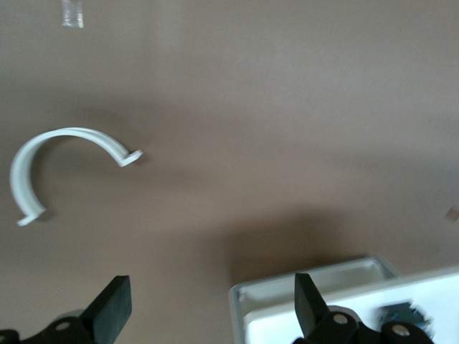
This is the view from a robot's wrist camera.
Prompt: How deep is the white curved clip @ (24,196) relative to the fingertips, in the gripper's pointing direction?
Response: The white curved clip @ (24,196) is 22.2 cm ahead.

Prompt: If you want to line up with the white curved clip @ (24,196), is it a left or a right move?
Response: It's left for the white curved clip @ (24,196).

